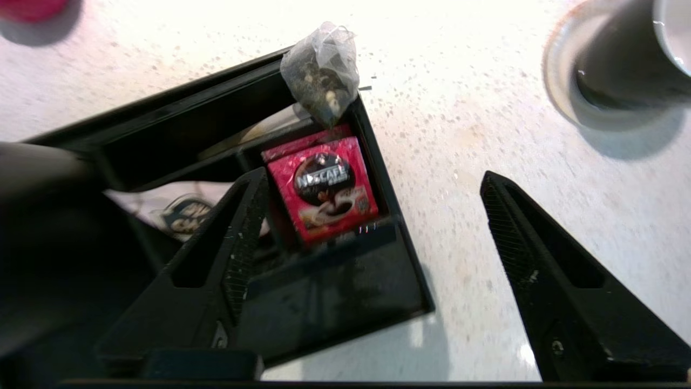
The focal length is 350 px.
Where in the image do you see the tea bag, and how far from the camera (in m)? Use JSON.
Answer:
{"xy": [322, 73], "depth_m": 0.191}

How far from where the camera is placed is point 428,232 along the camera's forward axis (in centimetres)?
29.5

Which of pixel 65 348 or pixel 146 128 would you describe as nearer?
pixel 146 128

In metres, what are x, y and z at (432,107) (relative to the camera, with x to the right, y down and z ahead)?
(0.073, -0.077, 0.293)

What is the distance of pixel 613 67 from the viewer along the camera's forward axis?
25.0cm

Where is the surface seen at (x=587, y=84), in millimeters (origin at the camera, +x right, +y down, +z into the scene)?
(198, -94, 284)

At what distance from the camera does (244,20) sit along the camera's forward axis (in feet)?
0.974

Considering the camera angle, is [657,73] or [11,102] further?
[11,102]

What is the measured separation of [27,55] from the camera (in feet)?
0.972

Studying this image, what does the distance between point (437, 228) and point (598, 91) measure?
0.169 m

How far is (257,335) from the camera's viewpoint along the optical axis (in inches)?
11.13

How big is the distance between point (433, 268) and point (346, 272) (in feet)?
0.242

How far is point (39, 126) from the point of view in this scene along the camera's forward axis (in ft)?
0.975

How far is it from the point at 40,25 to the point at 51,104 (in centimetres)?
6.8

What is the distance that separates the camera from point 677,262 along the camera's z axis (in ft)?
0.984

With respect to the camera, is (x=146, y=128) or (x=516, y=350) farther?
(x=516, y=350)

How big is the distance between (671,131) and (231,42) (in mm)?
386

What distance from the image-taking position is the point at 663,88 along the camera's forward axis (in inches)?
8.88
